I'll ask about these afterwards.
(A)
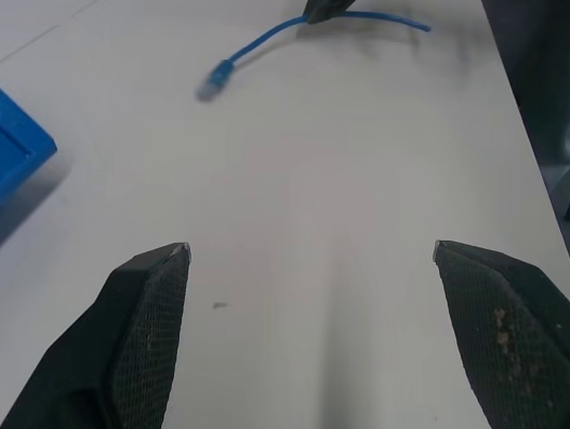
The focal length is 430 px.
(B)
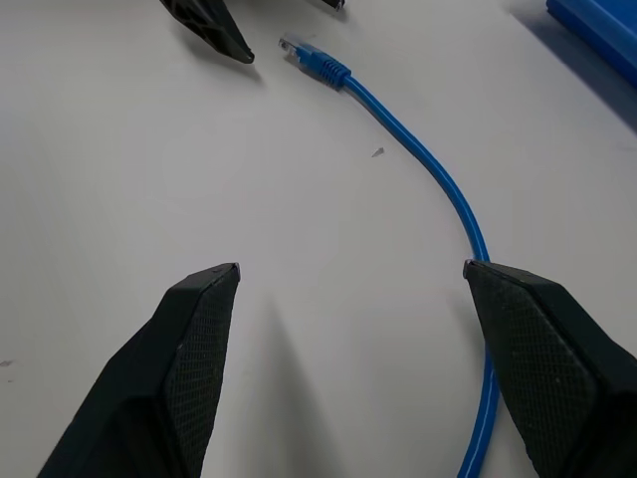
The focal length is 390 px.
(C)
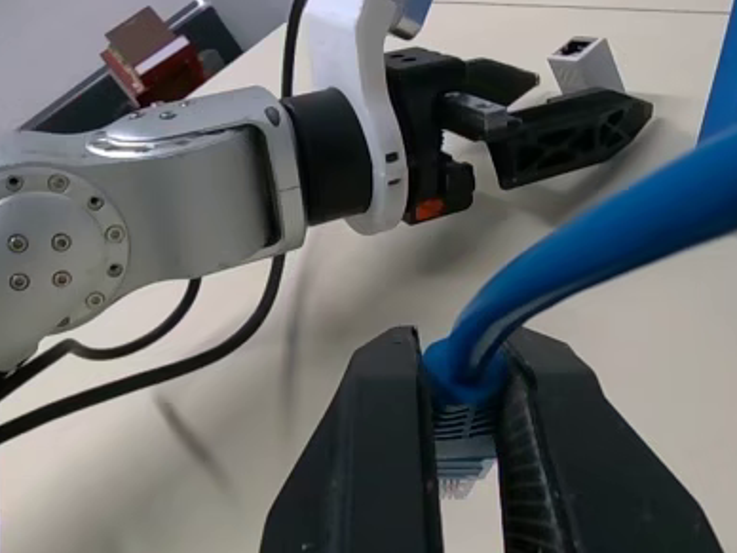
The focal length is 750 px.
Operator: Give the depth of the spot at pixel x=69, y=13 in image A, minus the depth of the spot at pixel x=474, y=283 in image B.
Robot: 279 mm.
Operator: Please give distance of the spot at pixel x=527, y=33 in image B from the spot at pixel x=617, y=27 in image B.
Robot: 58 mm.
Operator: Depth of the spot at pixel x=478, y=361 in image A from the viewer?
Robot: 82 mm.
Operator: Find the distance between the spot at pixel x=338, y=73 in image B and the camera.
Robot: 193 mm.
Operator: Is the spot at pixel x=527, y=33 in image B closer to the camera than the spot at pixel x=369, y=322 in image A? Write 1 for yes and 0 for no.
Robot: 0
